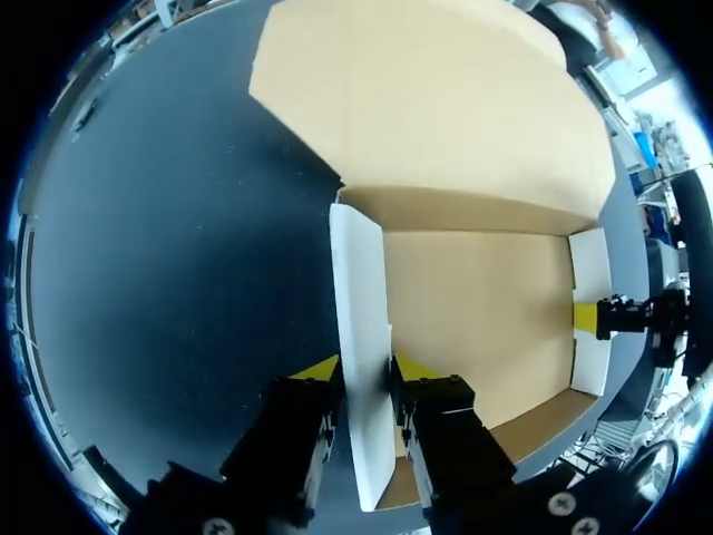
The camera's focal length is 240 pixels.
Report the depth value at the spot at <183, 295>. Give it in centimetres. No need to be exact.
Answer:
Approx. 10 centimetres
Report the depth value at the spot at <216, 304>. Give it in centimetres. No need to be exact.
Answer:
Approx. 10 centimetres
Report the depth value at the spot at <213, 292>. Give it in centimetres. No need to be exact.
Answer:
Approx. 10 centimetres
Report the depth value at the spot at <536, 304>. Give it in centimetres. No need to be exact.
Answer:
Approx. 13 centimetres
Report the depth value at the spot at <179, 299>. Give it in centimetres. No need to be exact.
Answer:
Approx. 10 centimetres
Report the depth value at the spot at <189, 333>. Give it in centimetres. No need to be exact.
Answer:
Approx. 10 centimetres
